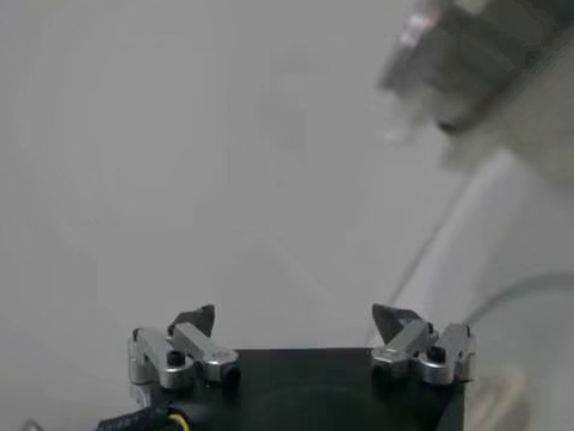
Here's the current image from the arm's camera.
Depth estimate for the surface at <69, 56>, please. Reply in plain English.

The surface at <69, 56> appears at a camera distance of 64.0 cm.

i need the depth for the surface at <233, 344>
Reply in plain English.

Seen from the camera, the surface at <233, 344> lies at a depth of 69.2 cm.

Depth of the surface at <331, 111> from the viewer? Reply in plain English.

The surface at <331, 111> has a depth from the camera of 64.5 cm.

